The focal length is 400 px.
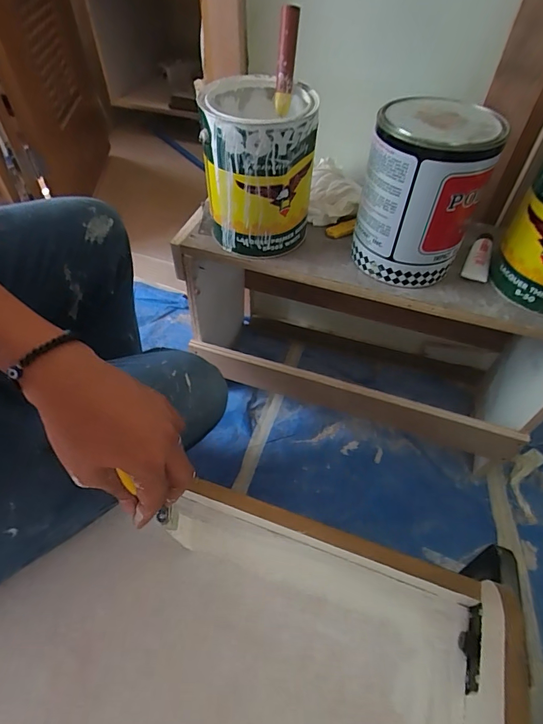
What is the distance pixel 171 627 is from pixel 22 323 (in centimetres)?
31.7

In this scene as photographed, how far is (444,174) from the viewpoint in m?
0.48

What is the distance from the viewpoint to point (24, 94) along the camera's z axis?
1.17m

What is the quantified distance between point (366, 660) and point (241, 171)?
0.58 metres

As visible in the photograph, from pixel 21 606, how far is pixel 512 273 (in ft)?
2.37

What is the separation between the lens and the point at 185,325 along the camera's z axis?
1172mm

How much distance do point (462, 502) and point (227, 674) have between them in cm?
64.6

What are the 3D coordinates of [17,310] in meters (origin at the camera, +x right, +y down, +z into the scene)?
(-0.193, -0.039, 0.305)

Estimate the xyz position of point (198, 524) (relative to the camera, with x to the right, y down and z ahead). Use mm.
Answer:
(-83, 184, 455)

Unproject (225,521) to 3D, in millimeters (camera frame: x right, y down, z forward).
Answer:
(-53, 183, 459)

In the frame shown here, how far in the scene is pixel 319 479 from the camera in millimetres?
883

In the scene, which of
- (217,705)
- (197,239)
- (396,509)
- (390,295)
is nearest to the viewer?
(217,705)

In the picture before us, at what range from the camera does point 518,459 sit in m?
0.89

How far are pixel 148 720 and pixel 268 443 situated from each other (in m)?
0.60

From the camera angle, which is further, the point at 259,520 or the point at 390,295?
the point at 390,295

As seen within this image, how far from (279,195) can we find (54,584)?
0.54 m

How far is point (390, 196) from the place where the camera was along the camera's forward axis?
0.53m

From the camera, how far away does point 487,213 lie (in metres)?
0.72

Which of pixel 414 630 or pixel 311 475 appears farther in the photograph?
pixel 311 475

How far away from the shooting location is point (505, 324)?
58.0 cm

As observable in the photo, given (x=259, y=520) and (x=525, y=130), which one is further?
(x=525, y=130)

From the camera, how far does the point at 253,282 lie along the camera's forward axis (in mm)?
1028

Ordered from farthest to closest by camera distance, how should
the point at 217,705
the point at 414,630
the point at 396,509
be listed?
the point at 396,509
the point at 414,630
the point at 217,705
